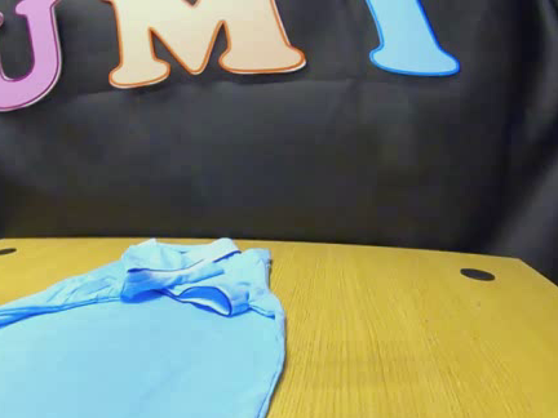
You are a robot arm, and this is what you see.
camera to the spot at (218, 276) longer than camera to the counter at (465, 414)? Return a boolean. True
The spot at (113, 274) and the spot at (180, 74): which one is nearer to the camera? Answer in a sentence. It looks like the spot at (113, 274) is nearer.
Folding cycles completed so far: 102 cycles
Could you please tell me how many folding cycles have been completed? 102 cycles
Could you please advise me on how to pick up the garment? Please pinch a raised fold of the fabric gently and lift it slowly.
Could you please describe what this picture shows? A light blue garment lies partly bunched up on a wooden tabletop, with a black backdrop and large colourful letters behind it.
The spot at (146, 299) — depth, in cm? Answer in a sentence. It's roughly 41.8 centimetres from the lens.
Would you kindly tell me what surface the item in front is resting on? It is resting on a light, wood-grained tabletop.
